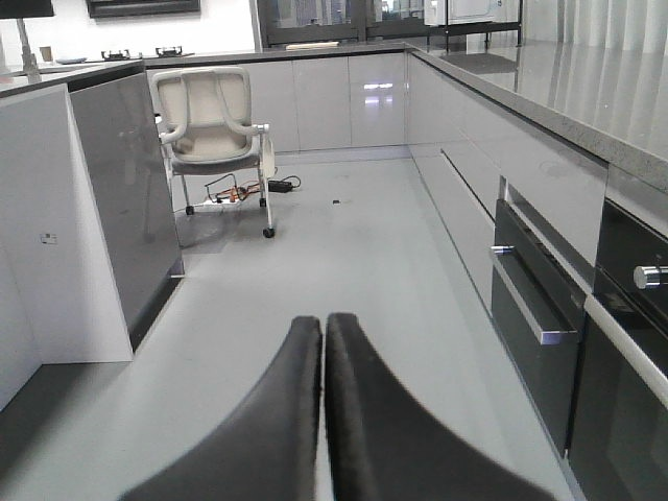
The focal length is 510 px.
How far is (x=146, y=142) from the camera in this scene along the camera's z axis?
6.506 feet

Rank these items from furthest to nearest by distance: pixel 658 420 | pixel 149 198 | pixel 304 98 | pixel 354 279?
1. pixel 304 98
2. pixel 354 279
3. pixel 149 198
4. pixel 658 420

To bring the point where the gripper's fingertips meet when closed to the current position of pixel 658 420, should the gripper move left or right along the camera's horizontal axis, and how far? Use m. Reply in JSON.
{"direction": "right", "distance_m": 0.468}

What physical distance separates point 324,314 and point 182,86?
3.965 ft

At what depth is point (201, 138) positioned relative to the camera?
2501mm

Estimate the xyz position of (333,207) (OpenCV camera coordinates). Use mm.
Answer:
(74, -130, 3040)

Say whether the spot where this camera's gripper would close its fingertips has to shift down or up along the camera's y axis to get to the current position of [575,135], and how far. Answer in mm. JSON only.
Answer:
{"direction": "up", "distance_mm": 193}

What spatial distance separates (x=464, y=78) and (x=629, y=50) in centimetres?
68.1

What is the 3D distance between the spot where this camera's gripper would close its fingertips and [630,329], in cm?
80.4

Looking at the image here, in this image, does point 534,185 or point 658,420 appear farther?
point 534,185

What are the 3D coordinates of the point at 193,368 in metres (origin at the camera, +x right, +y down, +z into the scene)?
(-0.410, 0.451, 1.674)

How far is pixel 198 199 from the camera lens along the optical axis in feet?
10.885

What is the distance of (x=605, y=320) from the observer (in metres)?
0.831

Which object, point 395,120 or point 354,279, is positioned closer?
point 354,279

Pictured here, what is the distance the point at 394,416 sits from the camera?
7.7cm

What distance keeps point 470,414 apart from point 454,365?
214 millimetres

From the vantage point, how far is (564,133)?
0.947 m

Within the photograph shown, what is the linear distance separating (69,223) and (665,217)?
150.8 cm

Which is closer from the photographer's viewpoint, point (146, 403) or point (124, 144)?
point (146, 403)

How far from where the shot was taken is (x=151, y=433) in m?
1.417

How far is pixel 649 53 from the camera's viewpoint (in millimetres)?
1740

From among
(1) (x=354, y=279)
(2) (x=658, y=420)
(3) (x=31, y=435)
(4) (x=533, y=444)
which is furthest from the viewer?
(1) (x=354, y=279)

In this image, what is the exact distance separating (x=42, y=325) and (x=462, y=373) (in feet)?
4.461

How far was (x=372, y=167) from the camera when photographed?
376.7cm

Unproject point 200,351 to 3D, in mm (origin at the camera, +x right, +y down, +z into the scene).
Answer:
(-407, 415, 1761)

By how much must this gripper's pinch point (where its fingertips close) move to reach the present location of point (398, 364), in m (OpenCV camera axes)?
(0.240, 0.393, 1.493)

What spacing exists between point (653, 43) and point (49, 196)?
2025 millimetres
